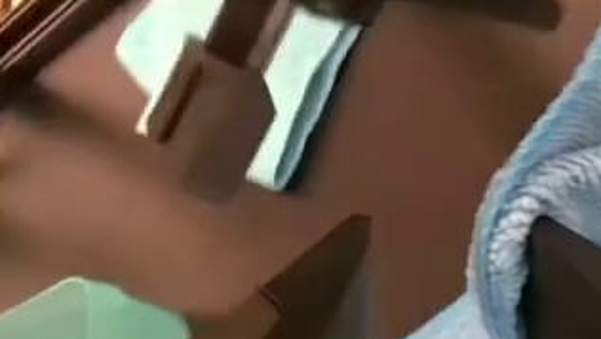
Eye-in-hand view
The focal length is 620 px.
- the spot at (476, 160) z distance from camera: 26.3 centimeters
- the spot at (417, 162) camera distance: 28.1 centimeters
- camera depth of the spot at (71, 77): 51.4 centimeters
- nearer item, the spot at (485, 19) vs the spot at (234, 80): The spot at (234, 80)
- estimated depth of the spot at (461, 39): 28.7 centimeters
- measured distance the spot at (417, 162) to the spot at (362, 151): 3.3 centimeters
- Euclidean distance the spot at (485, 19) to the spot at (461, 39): 1.5 centimeters
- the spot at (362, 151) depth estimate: 30.4 centimeters
